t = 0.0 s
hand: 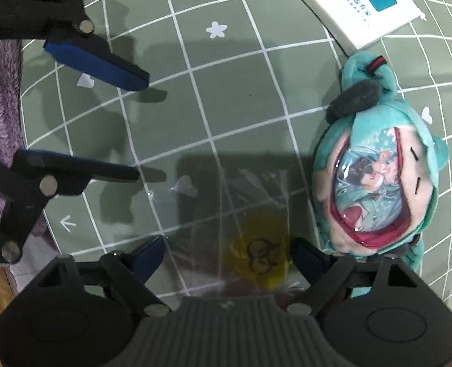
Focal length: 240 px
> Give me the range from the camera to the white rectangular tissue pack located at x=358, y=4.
0.111 meters
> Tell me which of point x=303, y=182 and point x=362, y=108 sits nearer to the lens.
Point x=362, y=108
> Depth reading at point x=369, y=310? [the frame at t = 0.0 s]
0.052 meters
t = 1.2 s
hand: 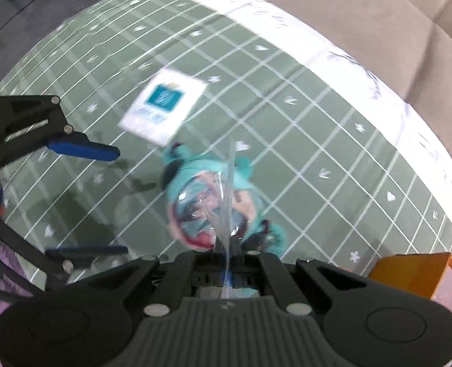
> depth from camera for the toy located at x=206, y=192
0.231 meters
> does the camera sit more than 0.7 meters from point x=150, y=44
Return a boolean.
False
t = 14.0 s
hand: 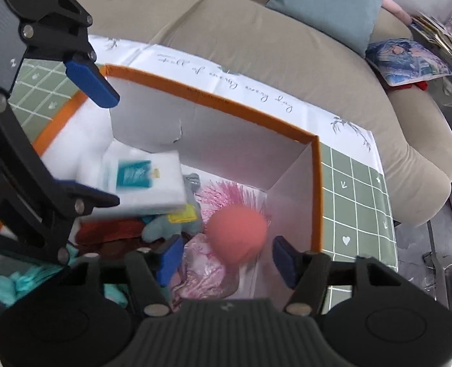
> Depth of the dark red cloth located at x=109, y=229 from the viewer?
0.205 meters
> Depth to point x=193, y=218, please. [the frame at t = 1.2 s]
0.230 meters
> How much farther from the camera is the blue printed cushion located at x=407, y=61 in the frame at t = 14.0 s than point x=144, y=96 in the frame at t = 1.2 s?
0.345 meters
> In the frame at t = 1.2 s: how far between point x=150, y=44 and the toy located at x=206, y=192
0.261 meters
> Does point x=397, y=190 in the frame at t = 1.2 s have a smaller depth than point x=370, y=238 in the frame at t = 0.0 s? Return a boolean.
False
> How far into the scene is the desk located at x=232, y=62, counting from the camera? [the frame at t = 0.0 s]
0.137 meters
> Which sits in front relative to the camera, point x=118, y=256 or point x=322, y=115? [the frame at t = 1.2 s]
Point x=118, y=256
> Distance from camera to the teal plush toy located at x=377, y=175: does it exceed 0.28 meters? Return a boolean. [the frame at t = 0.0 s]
False
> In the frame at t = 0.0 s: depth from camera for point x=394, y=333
0.040 meters
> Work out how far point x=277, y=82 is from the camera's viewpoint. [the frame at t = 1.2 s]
0.305 meters
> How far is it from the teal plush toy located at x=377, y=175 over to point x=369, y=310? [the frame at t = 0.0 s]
0.095 meters
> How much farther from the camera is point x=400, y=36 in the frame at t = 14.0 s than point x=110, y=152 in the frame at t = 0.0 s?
0.600 meters
